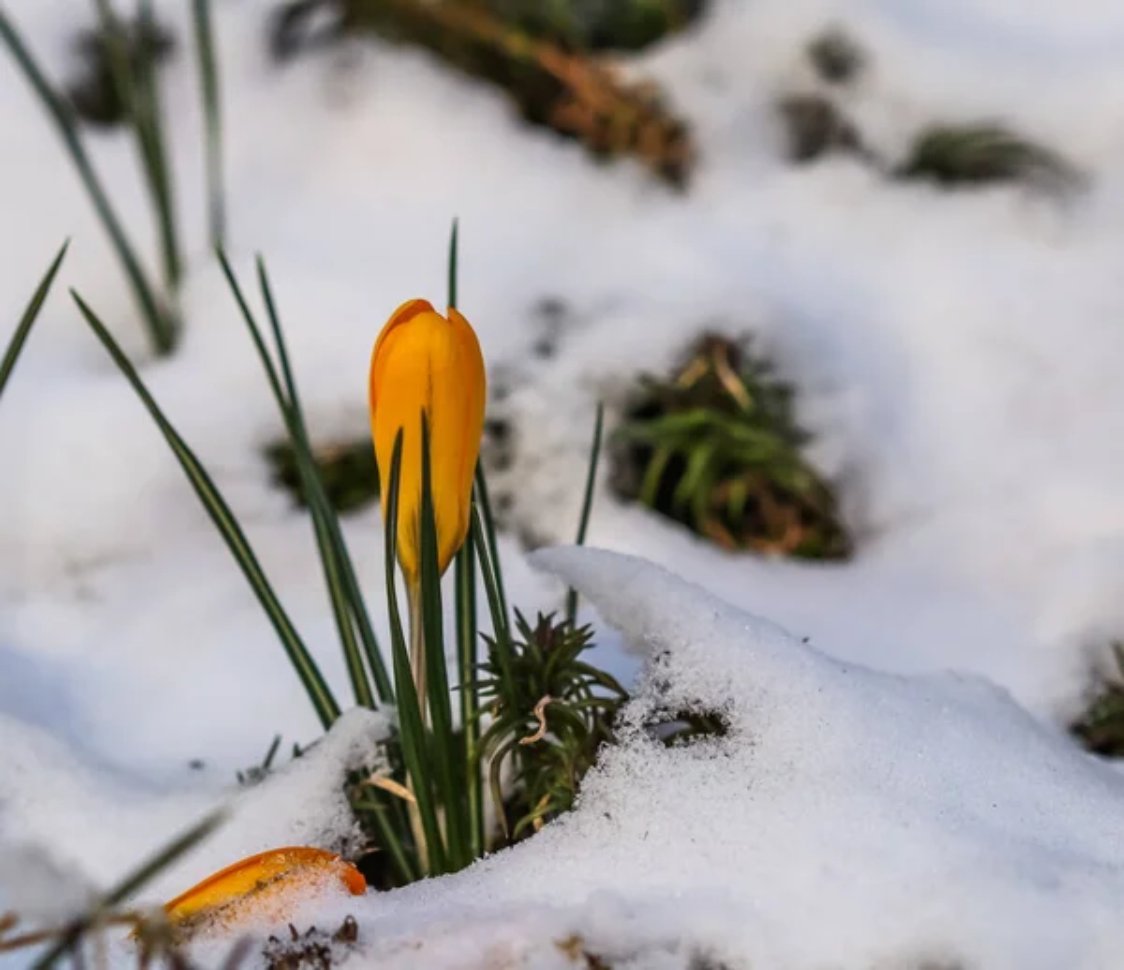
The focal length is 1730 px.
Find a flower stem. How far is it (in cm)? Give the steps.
Position in the image: (422, 705)
Endpoints: (414, 585), (422, 869)
Span in the image = √((422 − 414)² + (869 − 585)²) = 284 px
Actual span ≈ 3.3 cm
Depth = focal length × actual span ÷ span in the image = 1730 × 3.3 ÷ 284 = 20.1 cm
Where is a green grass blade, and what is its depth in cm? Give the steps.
Position in the image: (465, 652)
Endpoints: (454, 220), (476, 854)
Span in the image = √((476 − 454)² + (854 − 220)²) = 634 px
Actual span ≈ 8.4 cm
Depth = focal length × actual span ÷ span in the image = 1730 × 8.4 ÷ 634 = 22.9 cm
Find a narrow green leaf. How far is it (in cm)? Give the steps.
Position in the image: (439, 675)
Endpoints: (424, 412), (454, 869)
Span in the image = √((454 − 424)² + (869 − 412)²) = 458 px
Actual span ≈ 5.4 cm
Depth = focal length × actual span ÷ span in the image = 1730 × 5.4 ÷ 458 = 20.4 cm
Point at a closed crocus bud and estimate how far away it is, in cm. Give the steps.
Position in the image: (450, 412)
Endpoints: (416, 581), (424, 300)
Span in the image = √((424 − 416)² + (581 − 300)²) = 281 px
Actual span ≈ 3.1 cm
Depth = focal length × actual span ÷ span in the image = 1730 × 3.1 ÷ 281 = 19.1 cm
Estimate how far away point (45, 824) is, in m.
0.232
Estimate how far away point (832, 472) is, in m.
0.326
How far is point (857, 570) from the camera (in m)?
0.314
